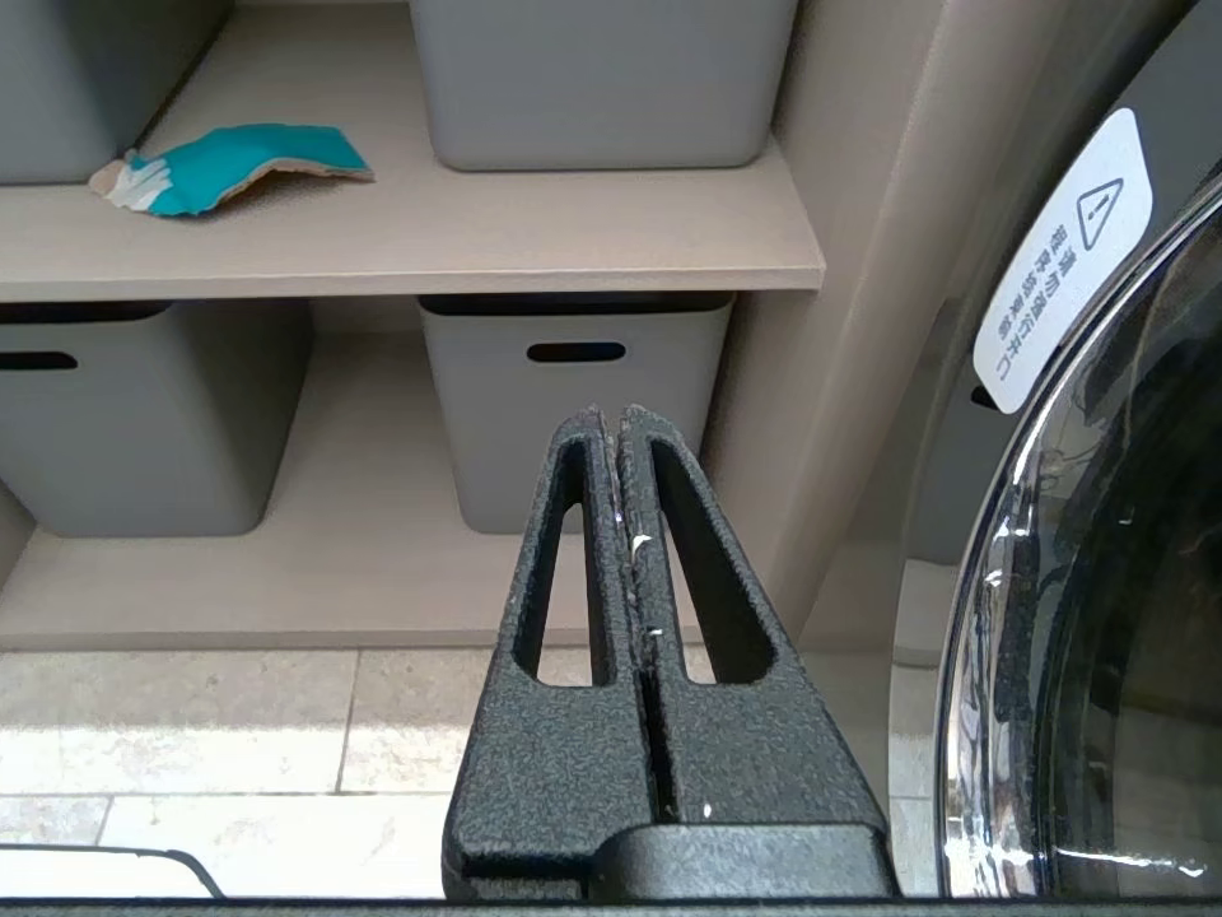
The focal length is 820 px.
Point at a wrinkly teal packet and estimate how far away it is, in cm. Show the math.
Location: (177, 182)
Endpoints: (97, 192), (349, 143)
Apparent size = sqrt((349 - 97)^2 + (192 - 143)^2) = 257 px
Physical size: about 17.6 cm
Distance from the camera = focal length * physical size / apparent size = 820 * 17.6 / 257 = 56.2 cm
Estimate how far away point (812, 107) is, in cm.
50.5
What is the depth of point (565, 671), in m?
0.820
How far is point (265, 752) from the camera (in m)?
0.759
